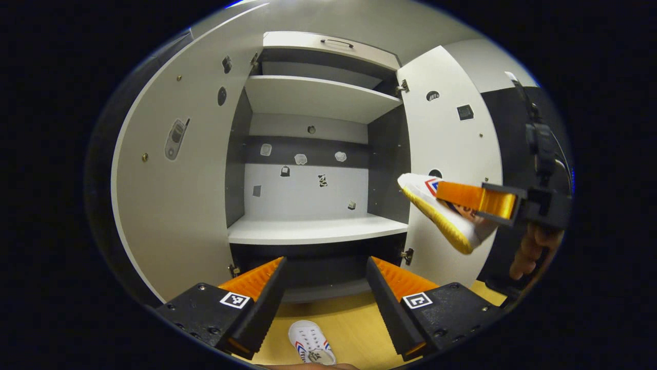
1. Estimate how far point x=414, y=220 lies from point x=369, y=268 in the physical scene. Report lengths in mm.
Around 304mm.
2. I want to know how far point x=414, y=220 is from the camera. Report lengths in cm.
37.5cm.
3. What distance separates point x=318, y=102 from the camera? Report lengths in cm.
I'd estimate 46.4cm.
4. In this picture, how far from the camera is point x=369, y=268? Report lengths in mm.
Approximately 136mm.
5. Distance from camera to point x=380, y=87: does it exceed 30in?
No.
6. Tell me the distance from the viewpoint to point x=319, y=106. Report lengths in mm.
Close to 493mm.
